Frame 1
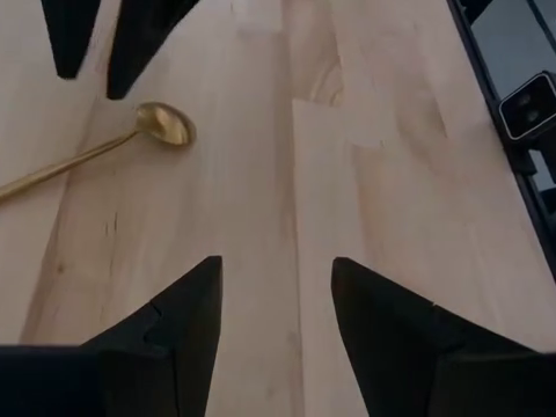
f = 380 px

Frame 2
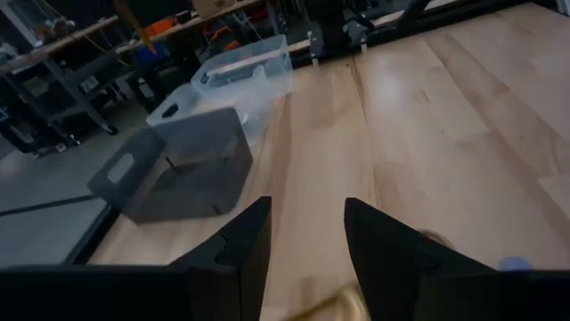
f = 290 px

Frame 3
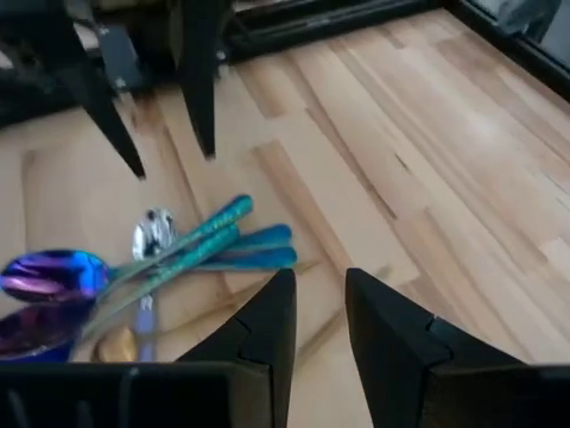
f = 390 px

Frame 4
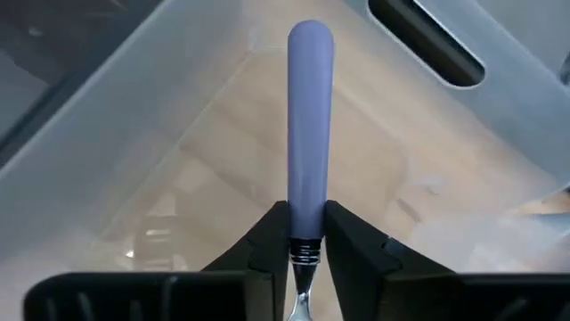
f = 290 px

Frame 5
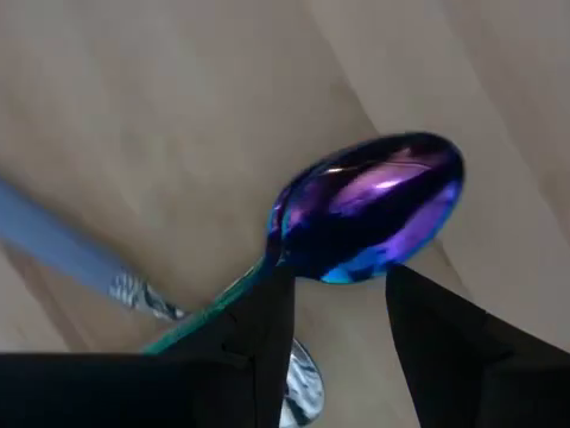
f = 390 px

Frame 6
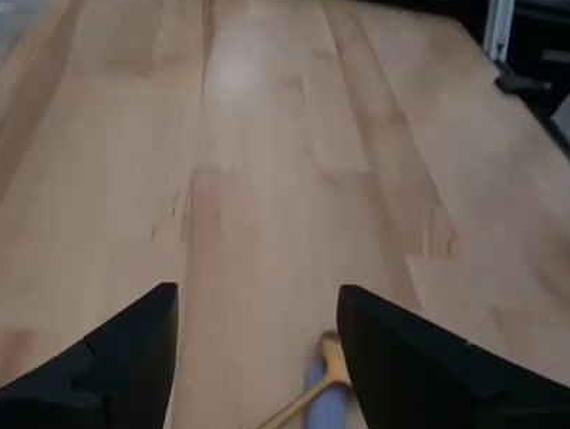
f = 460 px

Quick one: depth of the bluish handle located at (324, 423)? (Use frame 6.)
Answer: around 212 mm
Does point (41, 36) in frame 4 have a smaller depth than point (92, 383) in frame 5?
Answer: no
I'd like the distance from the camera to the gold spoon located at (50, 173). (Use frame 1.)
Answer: around 202 mm
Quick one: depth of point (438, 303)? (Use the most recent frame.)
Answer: around 289 mm
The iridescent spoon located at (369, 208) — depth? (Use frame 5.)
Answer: around 121 mm
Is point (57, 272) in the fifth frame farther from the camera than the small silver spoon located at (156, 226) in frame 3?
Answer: no
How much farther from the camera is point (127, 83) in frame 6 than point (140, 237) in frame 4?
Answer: 229 mm
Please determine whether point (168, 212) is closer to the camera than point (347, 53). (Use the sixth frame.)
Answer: yes
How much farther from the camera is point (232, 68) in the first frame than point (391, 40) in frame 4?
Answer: 112 mm
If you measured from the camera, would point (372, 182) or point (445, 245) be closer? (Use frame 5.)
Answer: point (372, 182)
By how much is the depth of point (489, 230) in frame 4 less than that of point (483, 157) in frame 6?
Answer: 239 mm
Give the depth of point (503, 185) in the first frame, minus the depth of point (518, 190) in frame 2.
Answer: 61 mm
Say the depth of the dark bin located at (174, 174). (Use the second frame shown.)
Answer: around 484 mm
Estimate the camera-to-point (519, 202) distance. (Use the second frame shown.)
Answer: around 253 mm
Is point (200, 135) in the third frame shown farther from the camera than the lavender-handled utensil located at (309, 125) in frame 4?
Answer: yes
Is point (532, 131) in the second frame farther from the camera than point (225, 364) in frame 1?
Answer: yes
